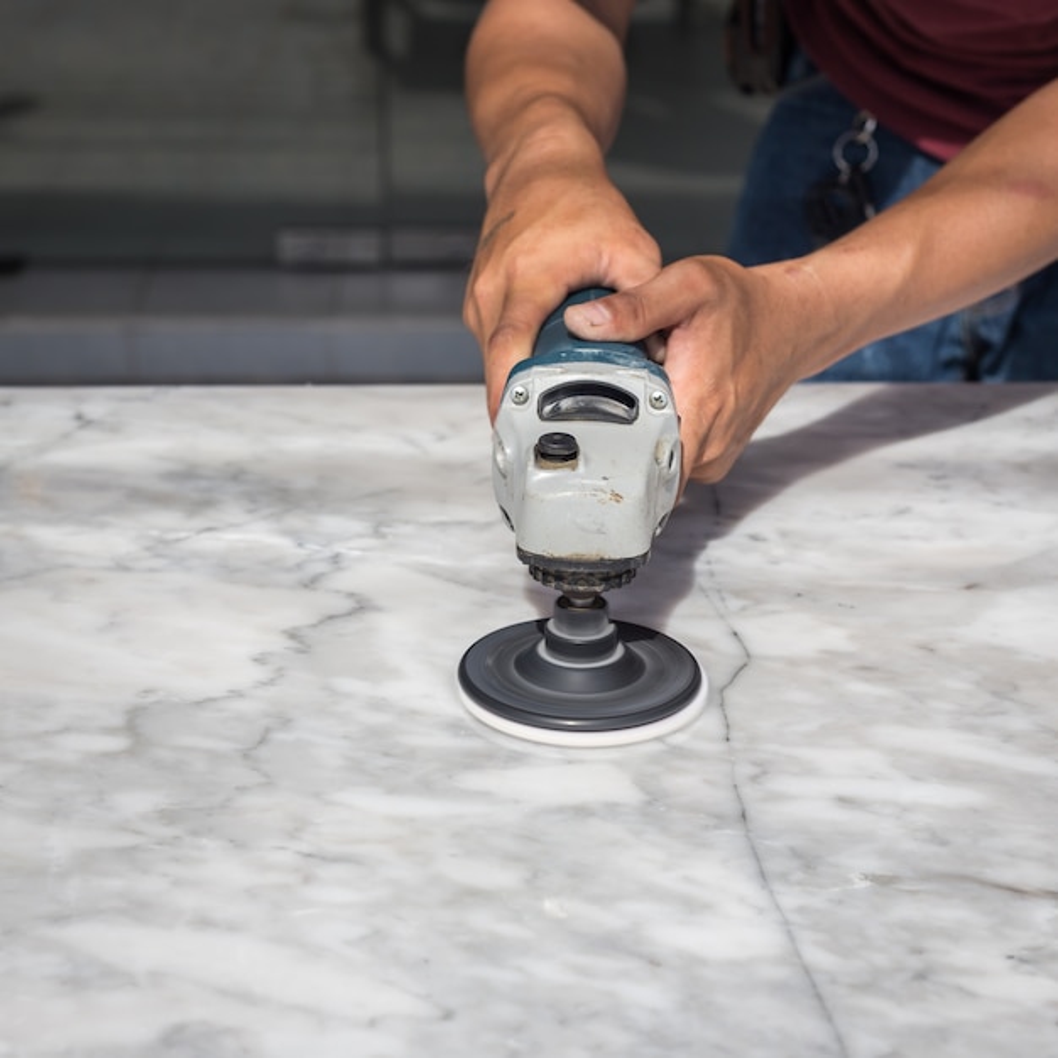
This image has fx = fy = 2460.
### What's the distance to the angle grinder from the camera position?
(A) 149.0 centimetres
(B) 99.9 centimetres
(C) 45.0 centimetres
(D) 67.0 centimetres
(B) 99.9 centimetres

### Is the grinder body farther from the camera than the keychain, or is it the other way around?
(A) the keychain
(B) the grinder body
(A) the keychain

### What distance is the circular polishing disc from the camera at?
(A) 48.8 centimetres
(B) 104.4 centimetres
(B) 104.4 centimetres

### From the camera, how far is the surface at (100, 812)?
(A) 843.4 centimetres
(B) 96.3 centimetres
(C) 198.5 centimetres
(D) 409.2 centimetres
(B) 96.3 centimetres

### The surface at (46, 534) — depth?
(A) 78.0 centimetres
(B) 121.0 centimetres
(B) 121.0 centimetres

